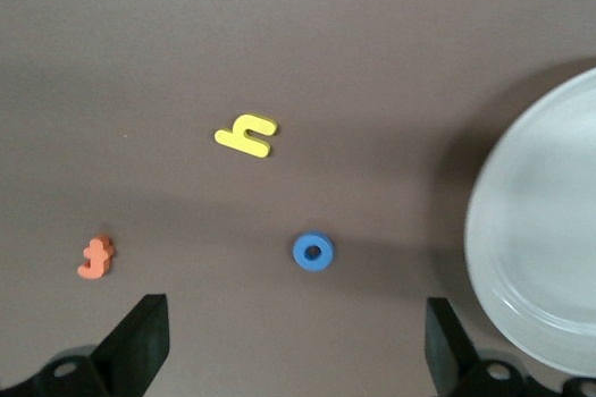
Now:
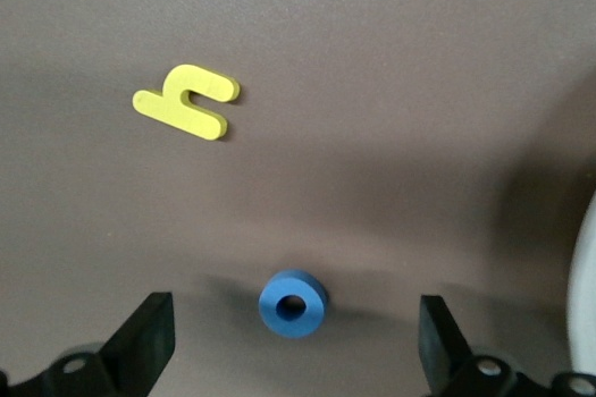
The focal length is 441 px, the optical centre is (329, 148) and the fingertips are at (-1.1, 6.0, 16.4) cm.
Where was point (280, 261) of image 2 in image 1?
[305, 225]
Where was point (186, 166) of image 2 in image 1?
[246, 172]
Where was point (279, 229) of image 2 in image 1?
[303, 206]
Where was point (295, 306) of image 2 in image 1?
[315, 251]
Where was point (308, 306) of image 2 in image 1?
[323, 251]
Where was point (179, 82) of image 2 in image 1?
[242, 124]
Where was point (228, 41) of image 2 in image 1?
[268, 98]
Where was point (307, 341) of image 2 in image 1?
[323, 273]
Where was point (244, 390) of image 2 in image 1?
[284, 306]
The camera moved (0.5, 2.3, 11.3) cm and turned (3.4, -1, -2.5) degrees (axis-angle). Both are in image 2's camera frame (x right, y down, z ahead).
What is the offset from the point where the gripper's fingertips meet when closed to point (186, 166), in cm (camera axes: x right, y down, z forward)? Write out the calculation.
In image 1: (246, 172)
Lens distortion: small
With the camera's turn undone = (246, 172) rotated by (-3.4, 1, 2.5) degrees = (252, 195)
Parallax in x = 252 - 186 = 66 px
Pixels from centre = 252 - 329 = -77 px
Depth = (focal length · move right - pixels from centre · move ahead) / parallax = (441 · 0.5 - (-77) · 11.3) / 66 = (220.5 - (-870.1)) / 66 = 1090.6 / 66 = 16.5 cm
Right of the camera = (x - centre x) · depth / focal length = (186 - 329) · 16.5 / 441 = -5.4 cm
Down from the camera = (y - centre y) · depth / focal length = (166 - 148) · 16.5 / 441 = 0.7 cm
Offset = (right, down, depth) - fingertips = (-5.4, 0.7, 16.5) - (-1.1, 6.0, 16.4) = (-4.3, -5.3, 0.1) cm
Is that point where the fingertips would close? no
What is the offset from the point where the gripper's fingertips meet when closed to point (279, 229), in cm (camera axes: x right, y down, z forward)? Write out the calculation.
In image 1: (303, 206)
Lens distortion: small
With the camera's turn undone = (303, 206) rotated by (-3.4, 1, 2.5) degrees = (307, 232)
Parallax in x = 307 - 279 = 28 px
Pixels from centre = 307 - 329 = -22 px
Depth = (focal length · move right - pixels from centre · move ahead) / parallax = (441 · 0.5 - (-22) · 11.3) / 28 = (220.5 - (-248.6)) / 28 = 469.1 / 28 = 16.8 cm
Right of the camera = (x - centre x) · depth / focal length = (279 - 329) · 16.8 / 441 = -1.9 cm
Down from the camera = (y - centre y) · depth / focal length = (229 - 148) · 16.8 / 441 = 3.1 cm
Offset = (right, down, depth) - fingertips = (-1.9, 3.1, 16.8) - (-1.1, 6.0, 16.4) = (-0.8, -2.9, 0.4) cm
Is that point where the fingertips would close? no
